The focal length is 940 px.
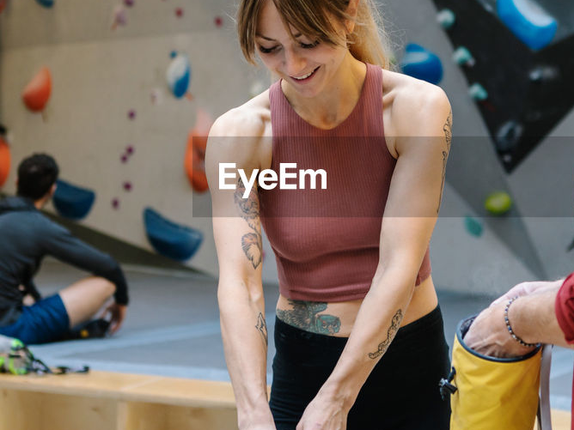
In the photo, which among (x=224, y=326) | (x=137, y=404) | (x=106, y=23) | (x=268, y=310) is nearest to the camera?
(x=224, y=326)

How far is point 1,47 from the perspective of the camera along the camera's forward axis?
23.9ft

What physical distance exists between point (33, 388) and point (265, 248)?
286cm

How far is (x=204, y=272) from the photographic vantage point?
6.19 m

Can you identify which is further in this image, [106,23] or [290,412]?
[106,23]

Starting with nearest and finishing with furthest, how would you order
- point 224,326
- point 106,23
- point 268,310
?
point 224,326
point 268,310
point 106,23

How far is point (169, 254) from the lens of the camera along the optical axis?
20.7 feet

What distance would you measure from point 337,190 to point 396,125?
138mm

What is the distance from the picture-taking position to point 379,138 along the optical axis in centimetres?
146

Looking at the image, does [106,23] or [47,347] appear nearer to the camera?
[47,347]

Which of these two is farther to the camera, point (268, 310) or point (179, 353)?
point (268, 310)

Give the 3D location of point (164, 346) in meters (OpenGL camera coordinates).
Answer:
(-0.50, -0.54, -3.94)

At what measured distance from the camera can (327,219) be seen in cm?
148

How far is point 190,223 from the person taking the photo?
6196mm

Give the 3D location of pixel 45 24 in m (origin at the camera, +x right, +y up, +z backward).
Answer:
(-1.74, 1.38, -6.92)

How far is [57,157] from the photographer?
22.4 ft

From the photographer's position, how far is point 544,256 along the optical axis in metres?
5.02

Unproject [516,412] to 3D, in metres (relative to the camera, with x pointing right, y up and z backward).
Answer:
(0.28, -0.24, -1.16)

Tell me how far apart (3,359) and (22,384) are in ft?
0.51

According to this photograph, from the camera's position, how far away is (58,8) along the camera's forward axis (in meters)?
6.80

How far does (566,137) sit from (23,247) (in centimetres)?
276

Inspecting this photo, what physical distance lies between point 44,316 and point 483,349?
307cm

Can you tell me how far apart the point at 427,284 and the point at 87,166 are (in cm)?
542
